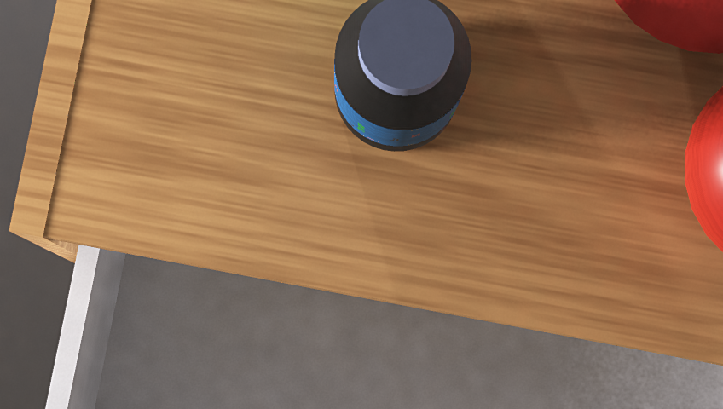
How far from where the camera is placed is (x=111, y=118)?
665mm

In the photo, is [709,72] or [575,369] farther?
[575,369]

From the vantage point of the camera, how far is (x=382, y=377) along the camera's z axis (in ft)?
2.526

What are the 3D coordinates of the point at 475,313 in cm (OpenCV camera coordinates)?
(4.1, 3.9, 66.0)

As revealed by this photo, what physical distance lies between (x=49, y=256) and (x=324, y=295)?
51.8cm

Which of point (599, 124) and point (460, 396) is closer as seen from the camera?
point (599, 124)

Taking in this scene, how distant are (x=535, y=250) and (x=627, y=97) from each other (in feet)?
0.215

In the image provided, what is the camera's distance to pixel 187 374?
76.9 cm

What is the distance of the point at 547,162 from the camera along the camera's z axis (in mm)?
666

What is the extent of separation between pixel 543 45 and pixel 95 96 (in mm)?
164

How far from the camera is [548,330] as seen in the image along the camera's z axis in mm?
660

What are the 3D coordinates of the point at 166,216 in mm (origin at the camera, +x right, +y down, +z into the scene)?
(-70, 4, 662)

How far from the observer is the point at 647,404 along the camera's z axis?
771mm

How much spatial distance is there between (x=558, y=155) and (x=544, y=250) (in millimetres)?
35

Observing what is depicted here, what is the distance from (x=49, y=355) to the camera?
1246mm

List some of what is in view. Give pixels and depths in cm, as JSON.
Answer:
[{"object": "bottle", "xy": [400, 72], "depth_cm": 57.5}]

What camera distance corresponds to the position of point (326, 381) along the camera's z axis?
2.525 ft
